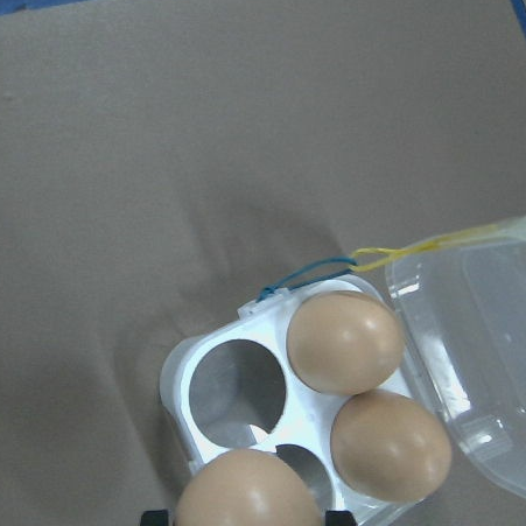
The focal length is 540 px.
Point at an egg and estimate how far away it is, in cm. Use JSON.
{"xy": [391, 450], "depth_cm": 20.7}
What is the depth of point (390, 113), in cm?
29.0
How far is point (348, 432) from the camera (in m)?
0.218
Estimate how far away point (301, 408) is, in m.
0.223
